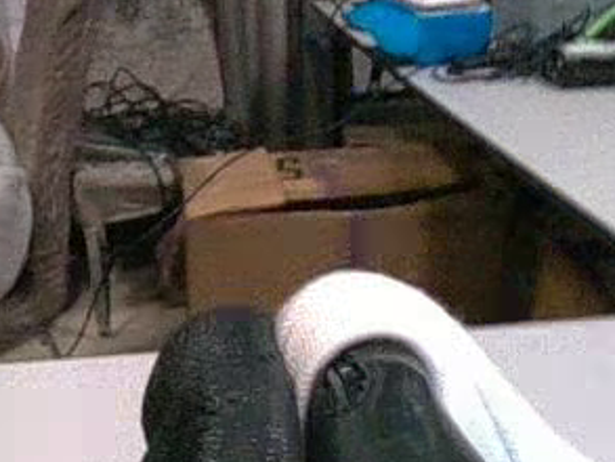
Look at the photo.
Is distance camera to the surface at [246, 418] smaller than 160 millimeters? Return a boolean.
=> True
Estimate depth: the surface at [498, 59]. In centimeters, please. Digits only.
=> 119.4
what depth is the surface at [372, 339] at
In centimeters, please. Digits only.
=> 8.5
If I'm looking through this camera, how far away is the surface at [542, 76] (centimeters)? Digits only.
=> 115.6
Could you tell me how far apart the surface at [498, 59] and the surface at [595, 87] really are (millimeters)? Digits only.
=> 142
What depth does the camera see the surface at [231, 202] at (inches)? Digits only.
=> 46.8
